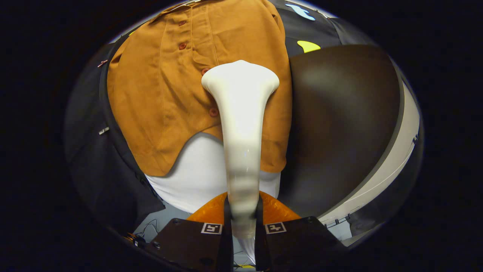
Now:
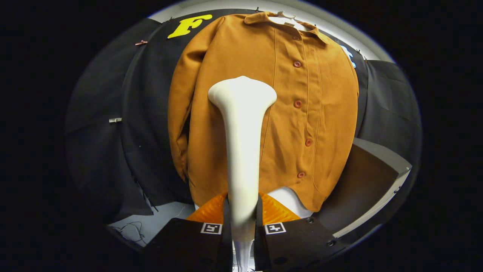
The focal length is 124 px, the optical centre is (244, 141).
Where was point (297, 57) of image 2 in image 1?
[182, 18]
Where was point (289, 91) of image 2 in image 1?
[172, 43]
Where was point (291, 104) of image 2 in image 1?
[174, 51]
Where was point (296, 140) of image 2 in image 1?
[186, 77]
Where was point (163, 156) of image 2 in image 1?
hidden
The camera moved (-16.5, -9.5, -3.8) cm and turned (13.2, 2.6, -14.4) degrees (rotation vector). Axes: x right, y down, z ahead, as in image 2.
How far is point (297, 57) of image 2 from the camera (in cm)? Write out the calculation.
Same point in image 1: (182, 18)
Lens distortion: too large to triangulate
Estimated depth ≈ 17.3 cm
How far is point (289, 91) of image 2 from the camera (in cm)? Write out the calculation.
Same point in image 1: (172, 43)
Lens distortion: too large to triangulate
Estimated depth ≈ 19.4 cm
